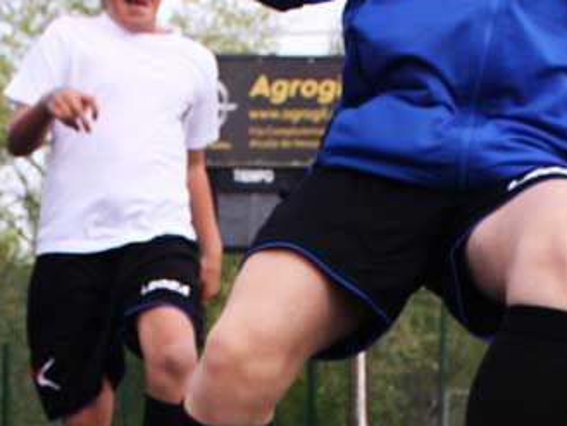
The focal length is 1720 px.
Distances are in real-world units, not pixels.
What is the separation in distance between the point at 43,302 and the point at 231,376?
2.54 m

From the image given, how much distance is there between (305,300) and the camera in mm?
2874

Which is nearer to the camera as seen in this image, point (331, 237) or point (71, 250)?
point (331, 237)

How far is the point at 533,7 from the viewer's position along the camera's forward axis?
9.90 feet

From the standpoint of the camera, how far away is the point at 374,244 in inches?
114

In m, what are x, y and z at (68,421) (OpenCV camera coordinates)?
(-0.68, 0.65, 5.38)

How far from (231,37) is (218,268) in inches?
1068

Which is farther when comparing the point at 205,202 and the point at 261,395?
the point at 205,202

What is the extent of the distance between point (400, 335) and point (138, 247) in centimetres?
2089

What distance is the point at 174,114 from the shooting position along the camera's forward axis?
18.2 ft

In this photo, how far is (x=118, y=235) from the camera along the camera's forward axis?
5.27m

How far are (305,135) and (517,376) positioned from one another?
15.2m

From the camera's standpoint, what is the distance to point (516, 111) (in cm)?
296

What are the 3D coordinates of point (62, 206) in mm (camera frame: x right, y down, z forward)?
(-688, -21, 5368)

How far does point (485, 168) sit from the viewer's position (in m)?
2.89

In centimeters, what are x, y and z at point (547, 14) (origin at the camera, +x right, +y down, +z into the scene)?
(46, -35, 303)

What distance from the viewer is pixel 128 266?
17.3ft

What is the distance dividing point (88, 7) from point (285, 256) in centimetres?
3022

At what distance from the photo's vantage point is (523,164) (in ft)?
9.52

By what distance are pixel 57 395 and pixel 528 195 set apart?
2.81 metres
